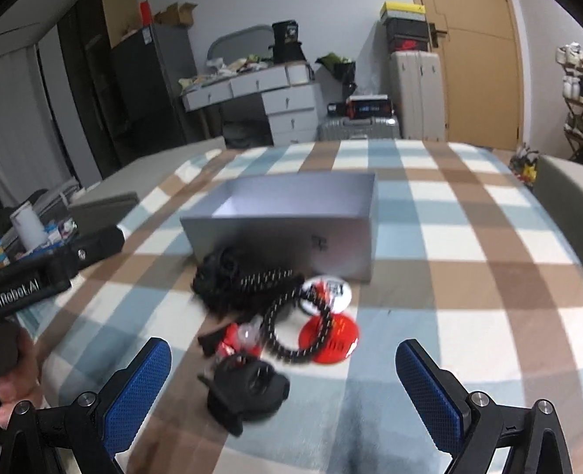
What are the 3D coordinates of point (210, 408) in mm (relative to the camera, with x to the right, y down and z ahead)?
(-50, 105, 137)

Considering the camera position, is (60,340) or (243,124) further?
(243,124)

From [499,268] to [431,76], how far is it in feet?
5.191

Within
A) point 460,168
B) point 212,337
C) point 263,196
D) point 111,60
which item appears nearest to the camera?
point 212,337

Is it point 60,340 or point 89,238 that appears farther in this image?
point 60,340

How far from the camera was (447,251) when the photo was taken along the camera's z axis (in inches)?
9.27

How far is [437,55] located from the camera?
116.6cm

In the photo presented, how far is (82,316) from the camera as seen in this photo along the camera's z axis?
0.815ft

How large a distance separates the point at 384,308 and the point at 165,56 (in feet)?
7.385

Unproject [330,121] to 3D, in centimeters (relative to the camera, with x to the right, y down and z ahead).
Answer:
(22.4, -66.7, 144.8)

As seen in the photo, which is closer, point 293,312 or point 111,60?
point 293,312

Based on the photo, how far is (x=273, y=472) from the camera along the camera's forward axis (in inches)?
4.20

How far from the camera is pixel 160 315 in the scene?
0.760 ft

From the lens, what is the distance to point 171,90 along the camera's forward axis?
1.691 meters

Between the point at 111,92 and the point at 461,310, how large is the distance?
2.808 meters

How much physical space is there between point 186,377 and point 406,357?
15.7cm

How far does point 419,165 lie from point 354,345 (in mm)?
378

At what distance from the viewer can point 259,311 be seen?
0.199m

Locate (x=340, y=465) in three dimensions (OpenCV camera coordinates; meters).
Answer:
(0.028, 0.122, 0.105)

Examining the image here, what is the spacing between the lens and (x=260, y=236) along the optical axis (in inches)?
9.09

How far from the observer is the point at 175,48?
5.444 feet

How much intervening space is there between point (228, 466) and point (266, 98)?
72.95 inches

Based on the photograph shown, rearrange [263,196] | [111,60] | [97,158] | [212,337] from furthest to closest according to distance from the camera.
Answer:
[97,158], [111,60], [263,196], [212,337]
